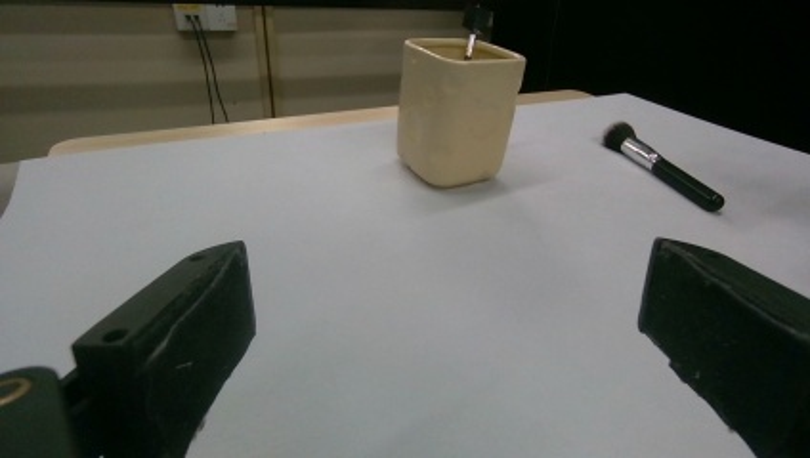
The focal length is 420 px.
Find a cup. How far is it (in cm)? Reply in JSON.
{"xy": [457, 90], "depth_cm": 30.9}
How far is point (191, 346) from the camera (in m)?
0.069
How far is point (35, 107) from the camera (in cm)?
114.2
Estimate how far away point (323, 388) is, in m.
0.193
